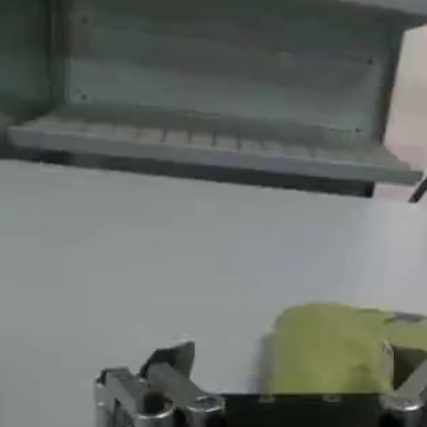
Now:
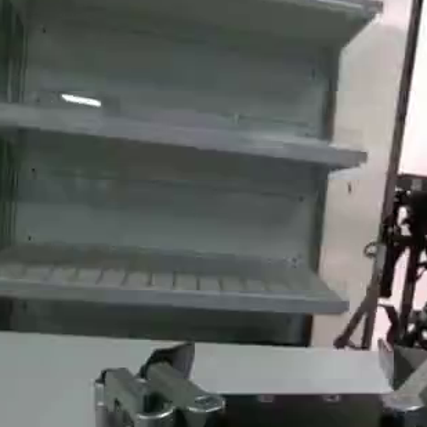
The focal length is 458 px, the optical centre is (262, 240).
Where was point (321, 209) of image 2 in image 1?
[391, 74]
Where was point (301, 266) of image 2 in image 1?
[365, 135]
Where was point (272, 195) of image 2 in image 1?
[339, 56]
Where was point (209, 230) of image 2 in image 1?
[269, 93]
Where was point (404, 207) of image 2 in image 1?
out of view
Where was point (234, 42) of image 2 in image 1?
out of view
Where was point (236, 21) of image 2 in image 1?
out of view
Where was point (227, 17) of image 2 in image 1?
out of view
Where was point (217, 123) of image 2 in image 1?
out of view
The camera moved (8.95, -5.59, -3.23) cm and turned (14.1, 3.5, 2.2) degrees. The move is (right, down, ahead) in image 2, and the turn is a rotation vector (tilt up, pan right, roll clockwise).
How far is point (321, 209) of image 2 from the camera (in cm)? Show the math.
In image 1: (391, 74)
Lens distortion: small
With the camera's turn undone = (391, 74) rotated by (-14.1, -3.5, -2.2) degrees = (351, 191)
Shift in x = 351 − 321 = 30 px
Pixels from centre = 351 − 262 = 89 px
Depth = (focal length × move right − pixels from centre × move ahead) ÷ shift = (458 × 8.95 − 89 × (-3.23)) ÷ 30 = (4099.1 − (-287.47)) ÷ 30 = 4386.57 ÷ 30 = 146.2 cm
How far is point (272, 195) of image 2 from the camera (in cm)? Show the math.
In image 1: (339, 56)
Lens distortion: small
With the camera's turn undone = (339, 56) rotated by (-14.1, -3.5, -2.2) degrees = (302, 176)
Shift in x = 302 − 272 = 30 px
Pixels from centre = 302 − 262 = 40 px
Depth = (focal length × move right − pixels from centre × move ahead) ÷ shift = (458 × 8.95 − 40 × (-3.23)) ÷ 30 = (4099.1 − (-129.2)) ÷ 30 = 4228.3 ÷ 30 = 140.9 cm
